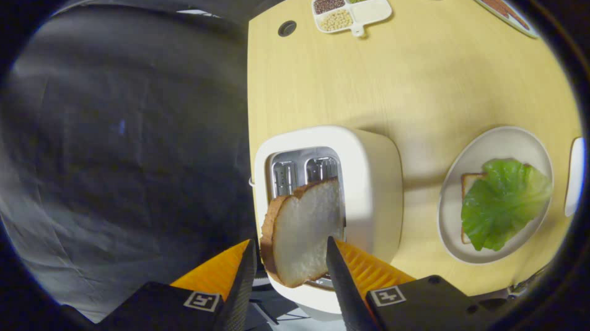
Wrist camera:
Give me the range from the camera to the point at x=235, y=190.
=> Approximately 702 millimeters
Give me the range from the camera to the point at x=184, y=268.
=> Approximately 585 millimeters
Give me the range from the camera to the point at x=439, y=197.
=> Approximately 212 millimeters
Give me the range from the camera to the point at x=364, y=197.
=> Approximately 141 millimeters
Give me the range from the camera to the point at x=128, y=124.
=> Approximately 412 millimeters
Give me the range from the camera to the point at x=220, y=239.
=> Approximately 687 millimeters
